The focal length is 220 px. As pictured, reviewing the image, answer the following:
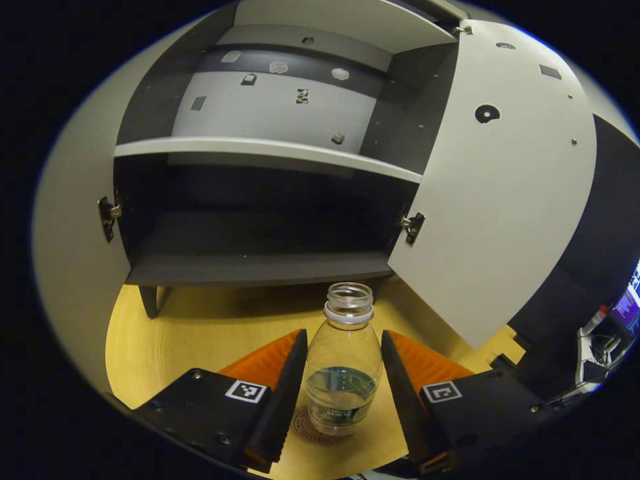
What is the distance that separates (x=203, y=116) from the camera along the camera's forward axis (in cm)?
34.1

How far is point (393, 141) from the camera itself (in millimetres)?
380

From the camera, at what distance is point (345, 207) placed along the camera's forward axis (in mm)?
539

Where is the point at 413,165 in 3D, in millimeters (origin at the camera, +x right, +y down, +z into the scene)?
(163, -154, 331)

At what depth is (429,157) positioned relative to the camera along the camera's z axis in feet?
0.97

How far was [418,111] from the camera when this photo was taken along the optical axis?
30.7 cm

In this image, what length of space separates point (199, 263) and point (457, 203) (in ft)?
1.25

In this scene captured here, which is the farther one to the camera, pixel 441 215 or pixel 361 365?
pixel 441 215

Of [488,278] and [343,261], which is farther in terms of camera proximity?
[343,261]

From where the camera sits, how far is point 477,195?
0.22 metres

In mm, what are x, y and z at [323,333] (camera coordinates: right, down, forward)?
(1, 70, 130)

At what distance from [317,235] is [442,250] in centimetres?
24.0

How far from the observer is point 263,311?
374mm

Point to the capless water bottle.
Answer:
[343,373]

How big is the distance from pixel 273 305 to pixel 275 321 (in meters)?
0.04

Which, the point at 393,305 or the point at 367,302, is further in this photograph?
the point at 393,305

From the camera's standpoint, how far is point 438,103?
259mm

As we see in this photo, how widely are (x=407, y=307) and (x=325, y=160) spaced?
0.42 metres
